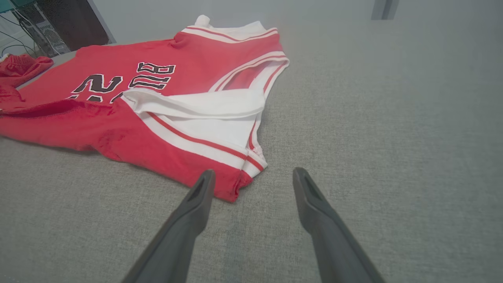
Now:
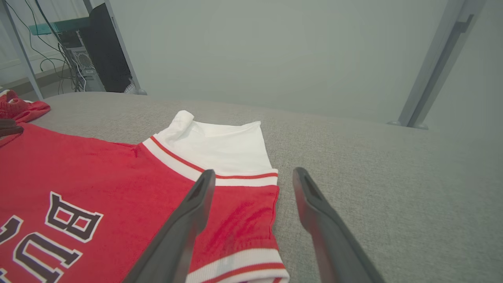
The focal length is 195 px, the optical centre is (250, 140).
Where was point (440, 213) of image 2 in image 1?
[374, 50]
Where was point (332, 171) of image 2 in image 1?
[302, 44]
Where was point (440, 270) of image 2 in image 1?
[370, 70]
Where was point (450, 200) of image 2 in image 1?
[383, 44]
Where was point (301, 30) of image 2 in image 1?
out of view
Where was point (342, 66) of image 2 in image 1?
out of view
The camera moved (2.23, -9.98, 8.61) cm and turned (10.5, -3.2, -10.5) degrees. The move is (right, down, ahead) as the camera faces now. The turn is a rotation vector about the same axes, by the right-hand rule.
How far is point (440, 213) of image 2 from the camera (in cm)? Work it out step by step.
Same point in image 1: (374, 50)
Lens distortion: too large to triangulate
Depth ~ 16.0 cm
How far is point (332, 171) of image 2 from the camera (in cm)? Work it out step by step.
Same point in image 1: (302, 44)
Lens distortion: small
Corrected for the turn = (302, 44) rotated by (-10.5, 3.2, 10.5) degrees = (323, 95)
Disparity in y = 95 - 171 = -76 px
Pixels from centre = 95 - 140 = -45 px
Depth = (focal length * move down - pixels from centre * move ahead) / disparity = (195 * (-9.98) - (-45) * 8.61) / (-76) = (-1946.1 - (-387.45)) / (-76) = -1558.65 / (-76) = 20.5 cm
